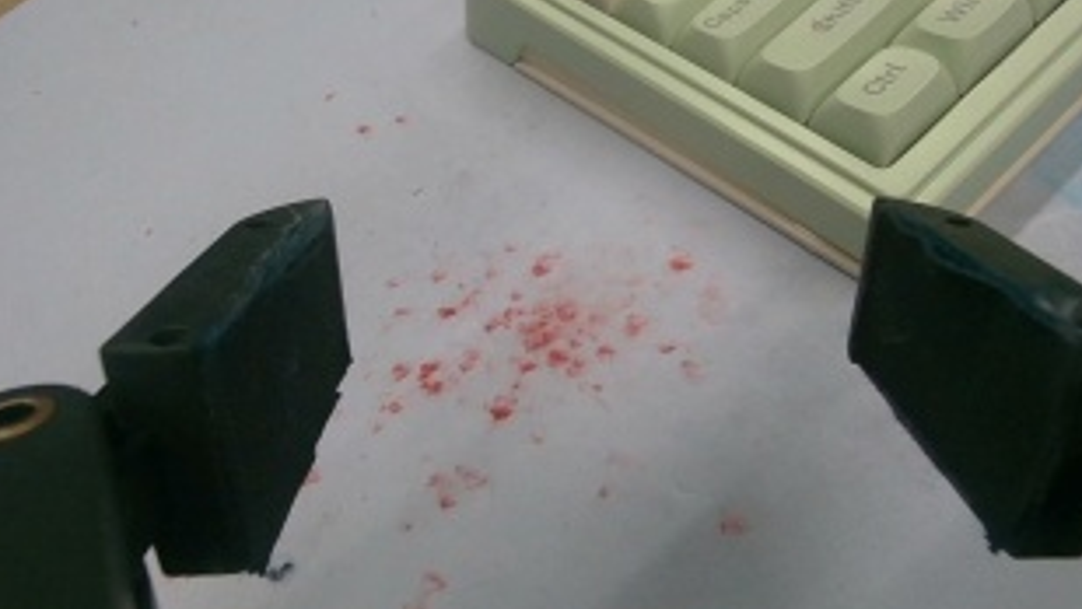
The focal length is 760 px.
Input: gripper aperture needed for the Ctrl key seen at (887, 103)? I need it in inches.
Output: 0.9 inches
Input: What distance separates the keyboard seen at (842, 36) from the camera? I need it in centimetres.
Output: 14.9 centimetres
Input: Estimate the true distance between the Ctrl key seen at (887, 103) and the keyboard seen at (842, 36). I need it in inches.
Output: 0.8 inches
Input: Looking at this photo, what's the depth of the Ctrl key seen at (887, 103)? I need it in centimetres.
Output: 13.9 centimetres
